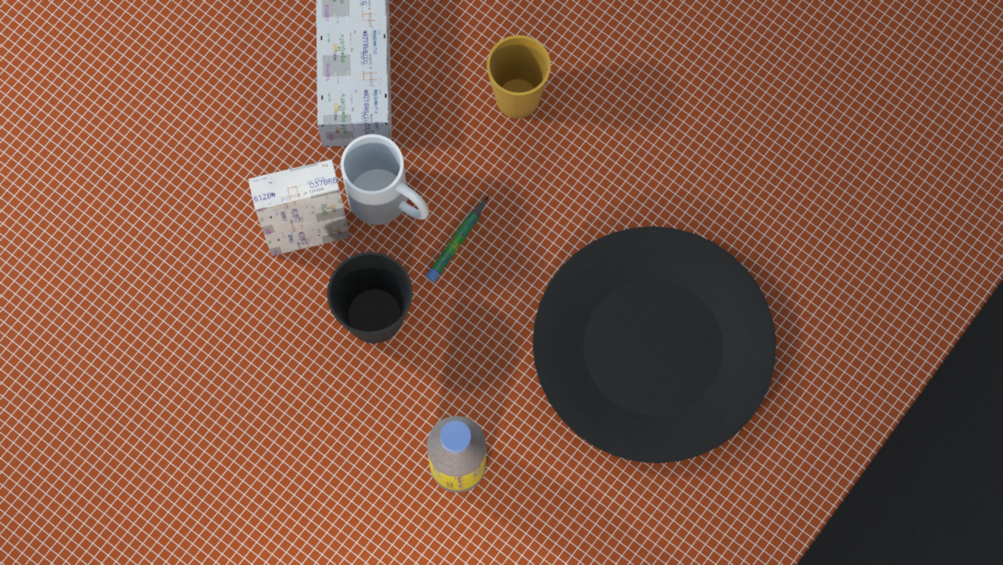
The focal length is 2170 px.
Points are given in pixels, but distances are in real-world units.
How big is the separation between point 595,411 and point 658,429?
6.9cm

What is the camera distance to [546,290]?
2.325m

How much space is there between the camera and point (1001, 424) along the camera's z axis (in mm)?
3219

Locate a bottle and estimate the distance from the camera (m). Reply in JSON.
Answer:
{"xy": [457, 454], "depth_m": 2.159}

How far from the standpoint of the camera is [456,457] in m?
2.163

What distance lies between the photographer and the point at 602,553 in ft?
7.449

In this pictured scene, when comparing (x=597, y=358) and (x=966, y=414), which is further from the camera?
(x=966, y=414)

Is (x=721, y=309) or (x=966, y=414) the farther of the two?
(x=966, y=414)

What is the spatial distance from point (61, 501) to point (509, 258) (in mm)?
543

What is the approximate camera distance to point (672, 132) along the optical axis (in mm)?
2394

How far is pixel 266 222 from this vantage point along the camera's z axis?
2.239m

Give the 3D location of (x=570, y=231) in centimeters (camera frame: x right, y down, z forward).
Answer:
(7.5, -5.6, 236.4)

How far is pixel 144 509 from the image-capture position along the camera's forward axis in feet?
7.484

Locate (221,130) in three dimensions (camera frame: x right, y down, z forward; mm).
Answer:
(-310, -168, 2393)

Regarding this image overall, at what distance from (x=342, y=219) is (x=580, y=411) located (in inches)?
12.75

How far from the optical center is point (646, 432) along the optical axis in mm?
2294

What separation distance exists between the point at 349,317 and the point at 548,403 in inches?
9.16

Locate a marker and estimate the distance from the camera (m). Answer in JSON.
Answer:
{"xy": [456, 242], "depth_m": 2.347}
